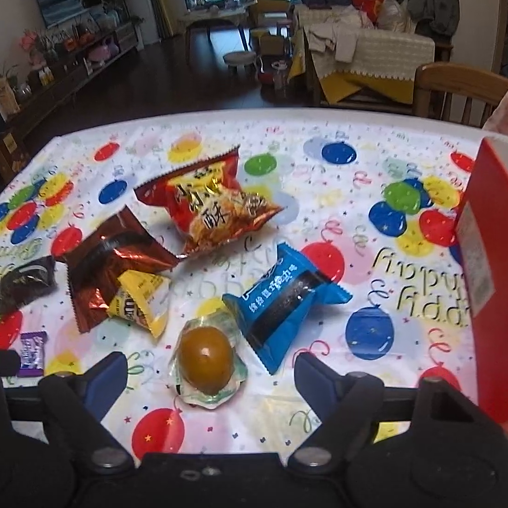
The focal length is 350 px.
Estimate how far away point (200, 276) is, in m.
0.297
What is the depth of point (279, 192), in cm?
35.0
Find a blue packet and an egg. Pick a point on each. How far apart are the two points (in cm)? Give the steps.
Blue packet: pixel (270, 313), depth ~ 22.7 cm
Egg: pixel (205, 351), depth ~ 22.3 cm
Difference across the image ~ 4.9 cm
Depth difference = 22.7 - 22.3 = 0.4 cm
Straight-line distance = sqrt(difference across the image**2 + depth difference**2) = sqrt(4.9**2 + 0.4**2) = 4.9 cm
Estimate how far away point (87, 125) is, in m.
2.266
